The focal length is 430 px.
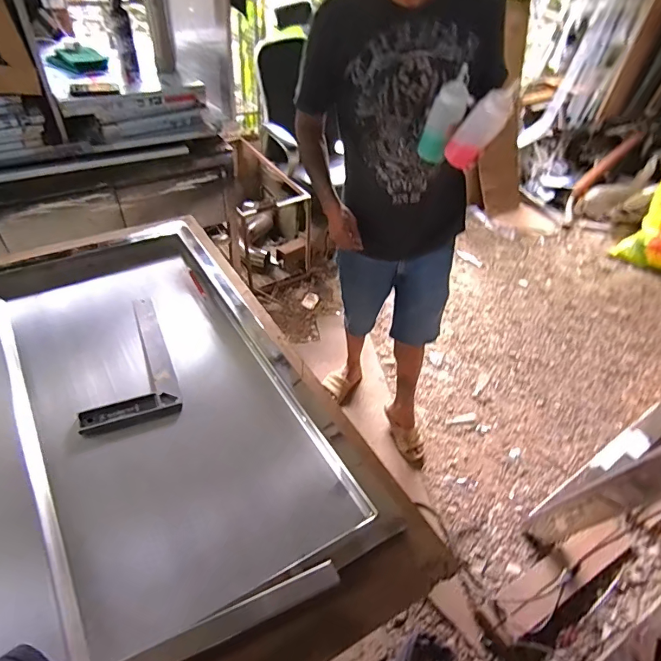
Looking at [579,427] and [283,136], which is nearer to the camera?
[579,427]

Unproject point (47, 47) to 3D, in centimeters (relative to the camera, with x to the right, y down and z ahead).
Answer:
(-105.7, -103.9, 168.3)

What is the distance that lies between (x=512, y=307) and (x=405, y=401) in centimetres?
122.9

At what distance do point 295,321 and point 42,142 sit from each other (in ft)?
4.103

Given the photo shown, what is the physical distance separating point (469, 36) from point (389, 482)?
98.1cm

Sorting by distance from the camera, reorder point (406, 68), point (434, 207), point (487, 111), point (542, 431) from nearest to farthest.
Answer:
1. point (487, 111)
2. point (406, 68)
3. point (434, 207)
4. point (542, 431)

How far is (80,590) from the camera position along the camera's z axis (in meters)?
0.545

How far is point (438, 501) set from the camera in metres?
1.621

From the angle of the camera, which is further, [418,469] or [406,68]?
[418,469]

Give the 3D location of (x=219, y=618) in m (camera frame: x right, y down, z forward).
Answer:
(-0.143, 0.374, 0.512)

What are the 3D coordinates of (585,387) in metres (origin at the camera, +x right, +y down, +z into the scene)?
(1.259, 0.299, 2.203)

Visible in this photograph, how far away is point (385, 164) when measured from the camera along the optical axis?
3.845 feet

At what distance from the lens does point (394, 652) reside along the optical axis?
1.193 meters

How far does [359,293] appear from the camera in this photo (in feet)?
5.172

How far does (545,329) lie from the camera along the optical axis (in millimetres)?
2485

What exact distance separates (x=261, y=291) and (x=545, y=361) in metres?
1.513

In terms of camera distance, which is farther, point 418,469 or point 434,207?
point 418,469

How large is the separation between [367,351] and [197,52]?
5.112 ft

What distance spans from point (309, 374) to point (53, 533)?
0.520 metres

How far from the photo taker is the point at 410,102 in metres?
1.109

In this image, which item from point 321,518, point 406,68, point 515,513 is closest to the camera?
point 321,518

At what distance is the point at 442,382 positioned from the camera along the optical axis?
2.097 m

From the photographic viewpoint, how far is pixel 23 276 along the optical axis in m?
1.001
